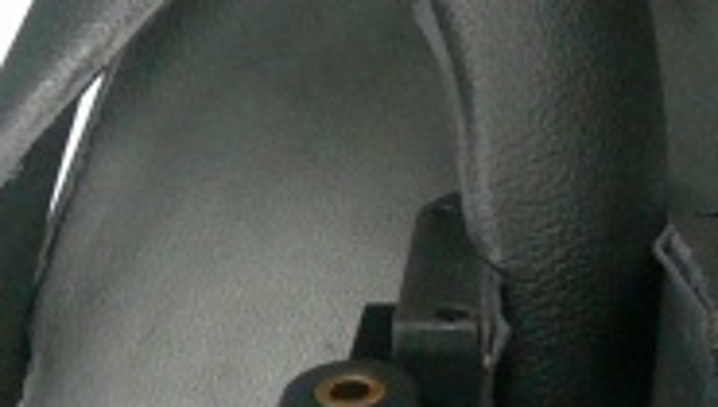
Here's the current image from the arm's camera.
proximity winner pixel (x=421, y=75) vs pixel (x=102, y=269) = Pixel (x=421, y=75)
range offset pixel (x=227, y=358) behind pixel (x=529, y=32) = 53 millimetres
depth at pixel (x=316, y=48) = 118 millimetres
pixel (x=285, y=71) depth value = 120 millimetres
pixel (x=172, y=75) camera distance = 125 millimetres
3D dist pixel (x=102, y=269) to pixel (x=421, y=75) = 58 millimetres
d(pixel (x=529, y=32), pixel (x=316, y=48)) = 47 millimetres
